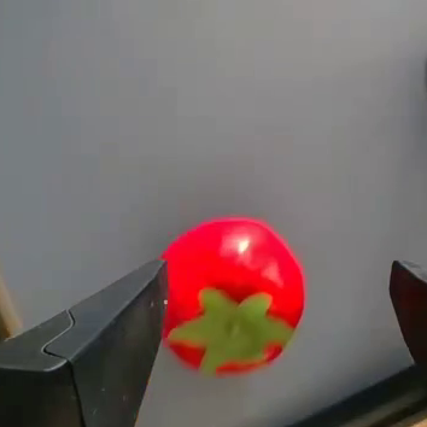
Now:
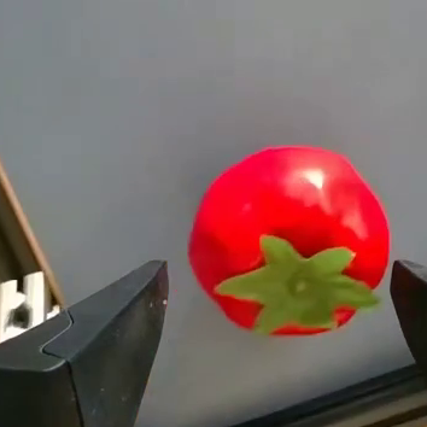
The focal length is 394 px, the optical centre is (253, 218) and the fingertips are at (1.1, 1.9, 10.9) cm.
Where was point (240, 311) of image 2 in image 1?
[190, 353]
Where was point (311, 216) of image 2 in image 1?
[239, 271]
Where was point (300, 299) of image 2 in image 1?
[236, 339]
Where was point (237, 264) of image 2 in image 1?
[184, 314]
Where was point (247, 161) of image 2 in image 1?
[193, 232]
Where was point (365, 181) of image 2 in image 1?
[284, 243]
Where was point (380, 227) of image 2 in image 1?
[294, 277]
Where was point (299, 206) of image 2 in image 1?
[231, 264]
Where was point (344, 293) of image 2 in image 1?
[270, 332]
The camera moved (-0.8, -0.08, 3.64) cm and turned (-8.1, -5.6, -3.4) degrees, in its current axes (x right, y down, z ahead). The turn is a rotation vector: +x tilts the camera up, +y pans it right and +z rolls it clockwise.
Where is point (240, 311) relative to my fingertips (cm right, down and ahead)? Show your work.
Same point in image 1: (190, 353)
Lens distortion: small
Without the rotation = (190, 353) rotated by (8.1, 5.6, 3.4) degrees = (225, 289)
Disparity in y = 289 − 311 = -22 px
Pixels from centre = 289 − 218 = 71 px
Depth = (focal length × move down − pixels from centre × move ahead) ÷ disparity = (394 × (-0.08) − 71 × 3.64) ÷ (-22) = (-31.52 − 258.44) ÷ (-22) = -289.96 ÷ (-22) = 13.2 cm
Right of the camera = (x − centre x) × depth ÷ focal length = (240 − 253) × 13.2 ÷ 394 = -0.4 cm
Down from the camera = (y − centre y) × depth ÷ focal length = (311 − 218) × 13.2 ÷ 394 = 3.1 cm
From the fingertips = (right, down, depth) − fingertips = (-0.4, 3.1, 13.2) − (1.1, 1.9, 10.9) = (-1.5, 1.2, 2.3) cm
Between the fingers? no
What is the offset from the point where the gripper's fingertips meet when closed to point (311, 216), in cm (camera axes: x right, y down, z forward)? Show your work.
Same point in image 1: (239, 271)
Lens distortion: small
Without the rotation = (239, 271) rotated by (8.1, 5.6, 3.4) degrees = (276, 215)
Disparity in x = 276 − 311 = -35 px
Pixels from centre = 276 − 253 = 23 px
Depth = (focal length × move right − pixels from centre × move ahead) ÷ disparity = (394 × (-0.8) − 23 × 3.64) ÷ (-35) = (-315.2 − 83.72) ÷ (-35) = -398.92 ÷ (-35) = 11.4 cm
Right of the camera = (x − centre x) × depth ÷ focal length = (311 − 253) × 11.4 ÷ 394 = 1.7 cm
Down from the camera = (y − centre y) × depth ÷ focal length = (216 − 218) × 11.4 ÷ 394 = -0.1 cm
From the fingertips = (right, down, depth) − fingertips = (1.7, -0.1, 11.4) − (1.1, 1.9, 10.9) = (0.6, -2.0, 0.5) cm
Between the fingers? maybe
